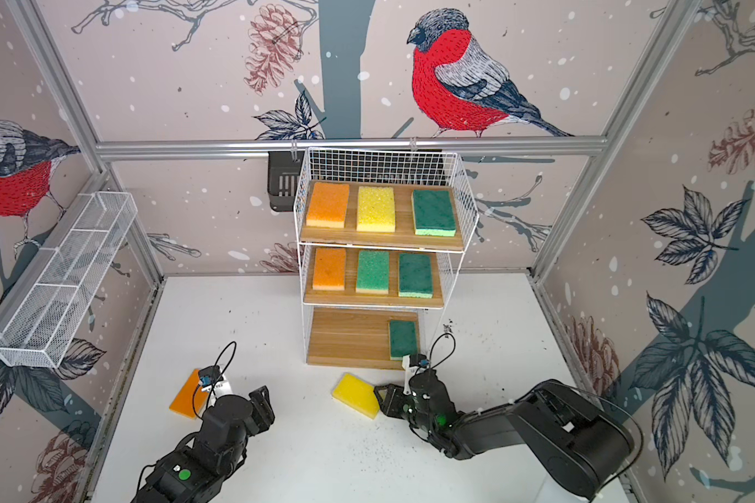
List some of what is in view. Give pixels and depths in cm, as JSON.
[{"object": "orange sponge near shelf", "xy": [328, 271], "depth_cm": 87.3}, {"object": "dark green sponge front", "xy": [415, 270], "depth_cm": 86.1}, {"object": "middle wooden shelf board", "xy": [349, 296], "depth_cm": 85.8}]
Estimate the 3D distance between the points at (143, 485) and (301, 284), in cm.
43.5
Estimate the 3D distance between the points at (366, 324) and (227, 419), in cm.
60.0
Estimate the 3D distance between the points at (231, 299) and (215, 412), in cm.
63.7
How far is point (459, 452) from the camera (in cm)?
70.9
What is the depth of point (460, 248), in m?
0.709
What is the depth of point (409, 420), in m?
0.827
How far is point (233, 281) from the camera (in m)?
1.231
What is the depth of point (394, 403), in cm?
85.4
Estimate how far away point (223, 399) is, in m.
0.608
